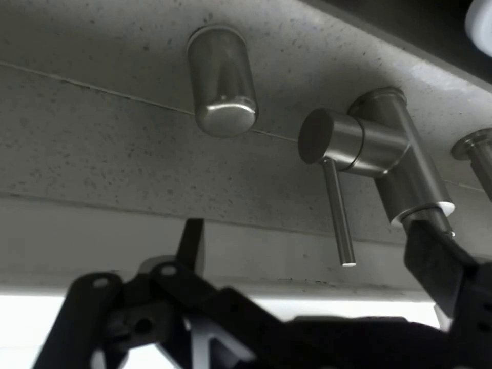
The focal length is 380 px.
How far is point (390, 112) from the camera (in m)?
0.331
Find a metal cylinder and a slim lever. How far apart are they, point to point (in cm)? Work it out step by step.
Metal cylinder: pixel (219, 65), depth ≈ 25.2 cm
Slim lever: pixel (337, 209), depth ≈ 26.6 cm
Gap in the image plane ≈ 12.8 cm
Depth gap = 26.6 - 25.2 = 1.4 cm
Straight-line distance = √(gap in the image plane² + depth gap²) = √(12.8² + 1.4²) = 12.9 cm
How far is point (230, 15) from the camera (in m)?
0.260
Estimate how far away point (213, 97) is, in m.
0.239
